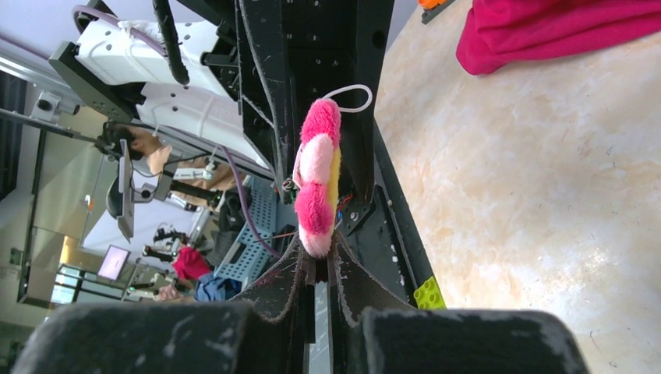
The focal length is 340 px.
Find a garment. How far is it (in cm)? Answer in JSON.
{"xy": [517, 30], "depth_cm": 32.4}
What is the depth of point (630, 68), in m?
0.242
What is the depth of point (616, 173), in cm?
22.4
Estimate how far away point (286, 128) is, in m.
0.152
